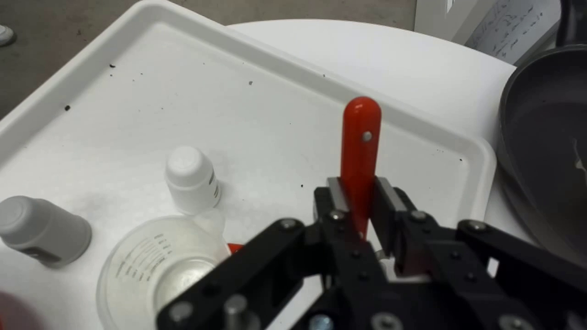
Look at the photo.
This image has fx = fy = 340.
Between the surface at column 327, row 222 and the surface at column 225, row 272, the lens is nearest to the surface at column 225, row 272.
Of the surface at column 341, row 311 and the surface at column 490, row 191, the one farther from the camera is the surface at column 490, row 191.
In camera coordinates, the surface at column 192, row 16 has a depth of 40.4 cm.
